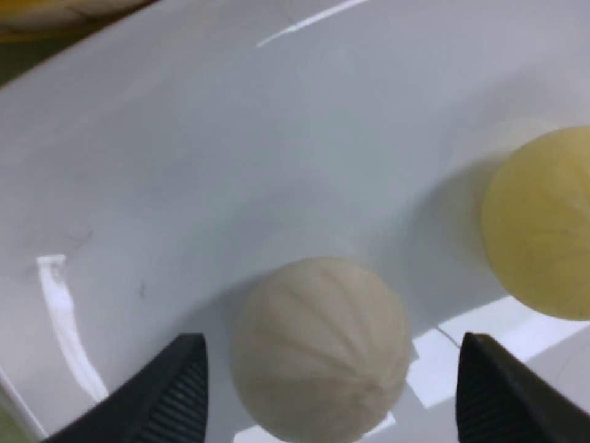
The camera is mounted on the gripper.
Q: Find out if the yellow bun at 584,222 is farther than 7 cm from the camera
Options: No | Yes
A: Yes
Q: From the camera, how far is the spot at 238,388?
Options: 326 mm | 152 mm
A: 152 mm
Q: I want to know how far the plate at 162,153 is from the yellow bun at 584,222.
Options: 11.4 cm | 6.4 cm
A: 11.4 cm
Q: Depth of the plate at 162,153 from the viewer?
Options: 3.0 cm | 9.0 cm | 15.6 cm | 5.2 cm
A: 15.6 cm
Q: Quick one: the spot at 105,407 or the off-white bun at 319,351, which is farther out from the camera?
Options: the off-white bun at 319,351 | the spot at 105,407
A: the off-white bun at 319,351
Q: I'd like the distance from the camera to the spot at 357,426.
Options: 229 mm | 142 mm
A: 142 mm
